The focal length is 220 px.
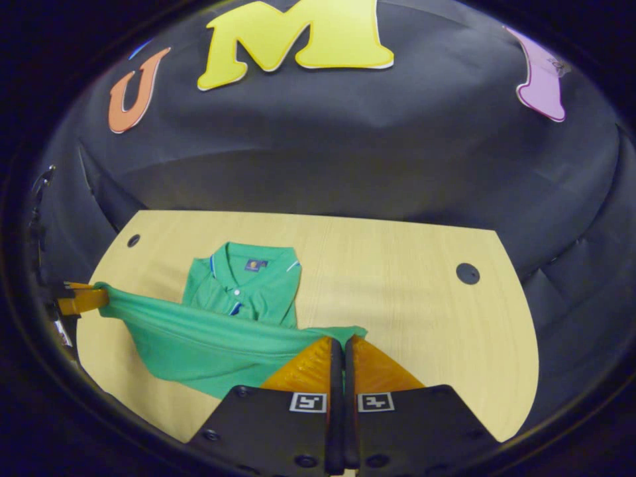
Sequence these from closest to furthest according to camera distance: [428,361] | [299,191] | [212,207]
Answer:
[428,361] → [299,191] → [212,207]

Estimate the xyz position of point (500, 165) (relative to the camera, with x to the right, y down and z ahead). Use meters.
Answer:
(0.327, -0.165, 0.274)

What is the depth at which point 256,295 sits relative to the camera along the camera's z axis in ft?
1.059

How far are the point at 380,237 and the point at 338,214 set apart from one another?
0.106m

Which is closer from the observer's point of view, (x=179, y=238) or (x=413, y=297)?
(x=413, y=297)

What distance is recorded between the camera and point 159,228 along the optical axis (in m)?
0.481

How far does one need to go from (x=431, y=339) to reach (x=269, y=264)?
0.298 metres

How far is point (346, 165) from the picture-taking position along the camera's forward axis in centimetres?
36.0

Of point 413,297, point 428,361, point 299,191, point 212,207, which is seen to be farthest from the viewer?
point 212,207

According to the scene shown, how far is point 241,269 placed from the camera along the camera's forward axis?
368 millimetres

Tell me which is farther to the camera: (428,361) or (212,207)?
(212,207)

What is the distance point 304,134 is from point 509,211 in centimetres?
45.8

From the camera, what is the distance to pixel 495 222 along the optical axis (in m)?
0.381

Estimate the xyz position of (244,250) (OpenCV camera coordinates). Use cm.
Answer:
(-14.1, 2.2, 40.1)

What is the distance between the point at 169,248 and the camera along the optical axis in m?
0.419

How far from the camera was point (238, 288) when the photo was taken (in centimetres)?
33.1

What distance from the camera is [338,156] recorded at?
0.347 meters

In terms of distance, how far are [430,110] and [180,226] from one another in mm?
594

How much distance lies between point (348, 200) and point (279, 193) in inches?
5.56

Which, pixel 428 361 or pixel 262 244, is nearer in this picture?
pixel 428 361

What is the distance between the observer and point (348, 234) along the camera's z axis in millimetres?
425

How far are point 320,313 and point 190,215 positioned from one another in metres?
0.452

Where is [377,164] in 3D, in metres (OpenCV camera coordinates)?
(0.098, -0.146, 0.345)
